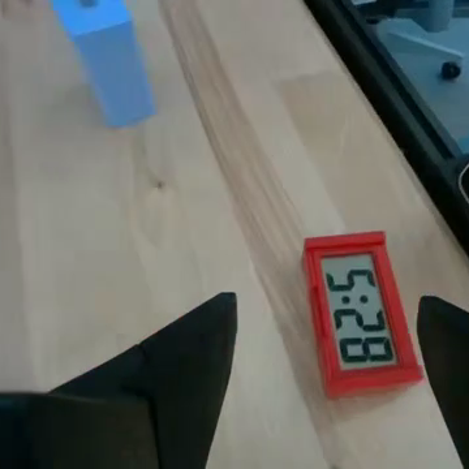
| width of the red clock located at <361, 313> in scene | 1.4 inches |
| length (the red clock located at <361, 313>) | 2.5 inches |
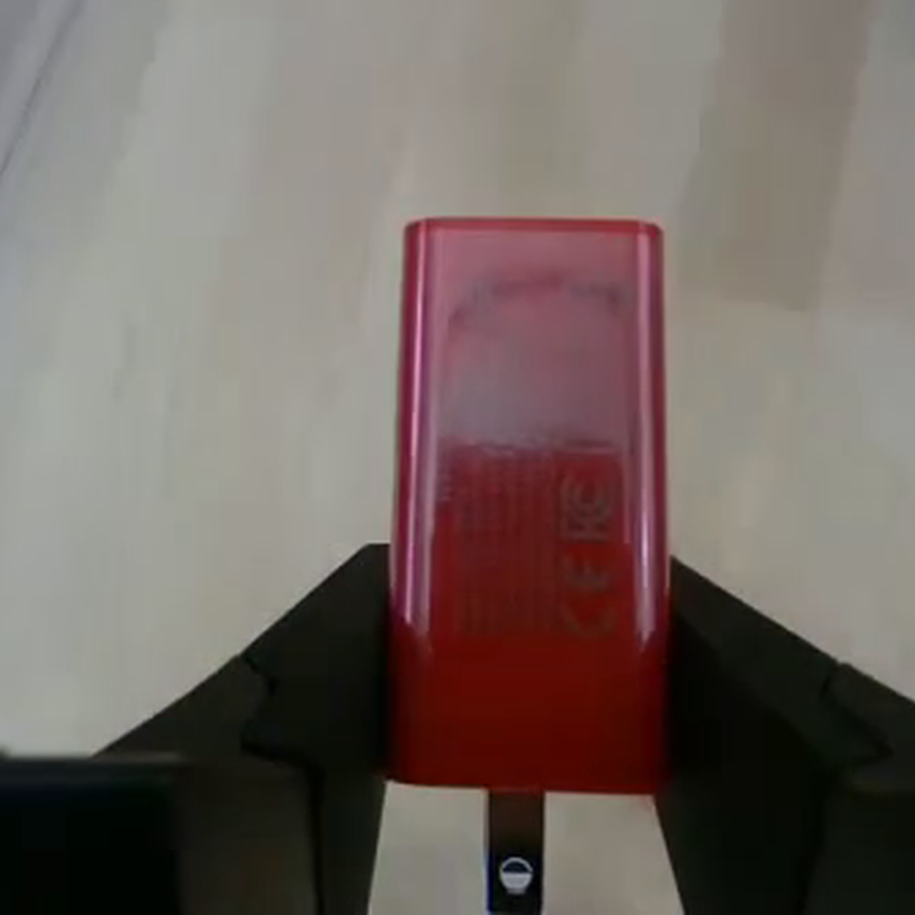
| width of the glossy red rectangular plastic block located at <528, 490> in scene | 1.0 inches |
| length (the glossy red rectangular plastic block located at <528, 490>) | 2.2 inches |
